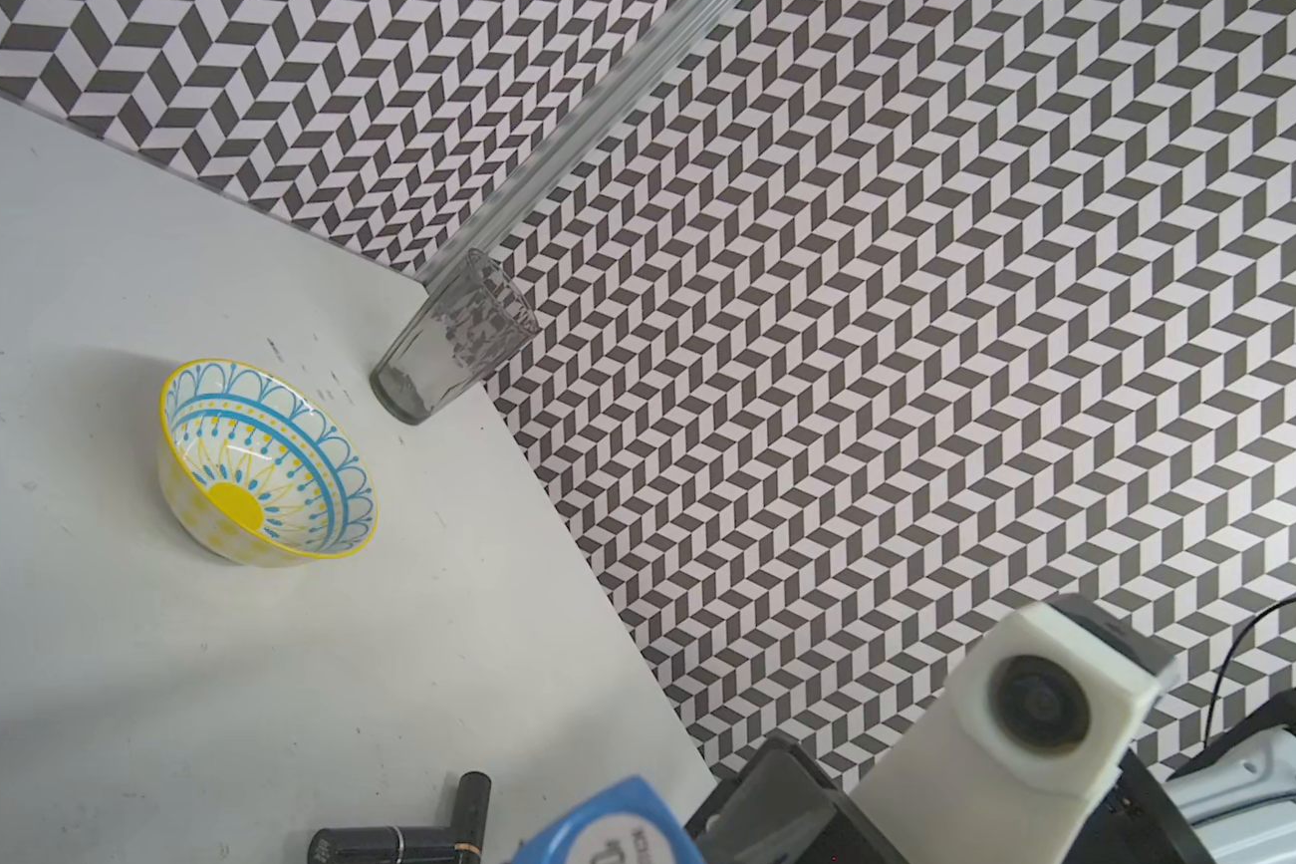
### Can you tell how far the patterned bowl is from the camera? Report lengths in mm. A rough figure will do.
397 mm

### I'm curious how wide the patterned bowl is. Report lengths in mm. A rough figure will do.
115 mm

